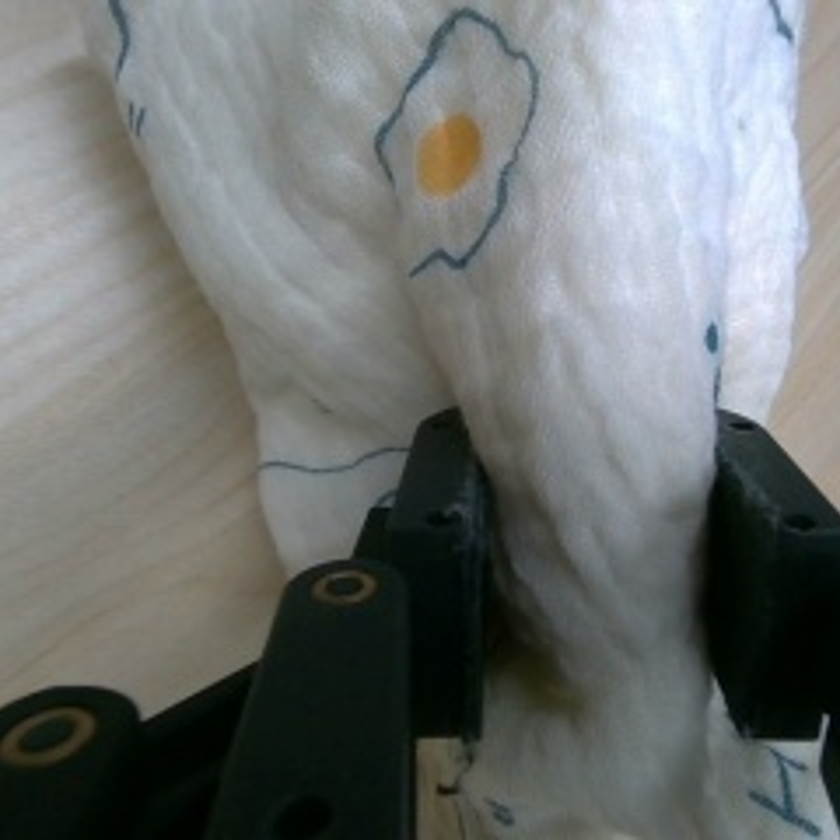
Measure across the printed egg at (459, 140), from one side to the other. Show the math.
Physical span: about 2.2 cm
Opposite edges: (410, 225), (514, 47)
Apparent span = sqrt((514 - 410)^2 + (225 - 47)^2) = 206 px
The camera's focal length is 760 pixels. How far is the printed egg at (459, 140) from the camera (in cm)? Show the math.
Distance from the camera = focal length * physical span / apparent span = 760 * 2.2 / 206 = 8.1 cm
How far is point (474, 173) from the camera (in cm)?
8.2
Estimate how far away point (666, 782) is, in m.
0.088
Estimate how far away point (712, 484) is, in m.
0.087
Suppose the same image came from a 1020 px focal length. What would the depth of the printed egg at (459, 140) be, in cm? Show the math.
Distance from the camera = focal length * physical span / apparent span = 1020 * 2.2 / 206 = 10.9 cm
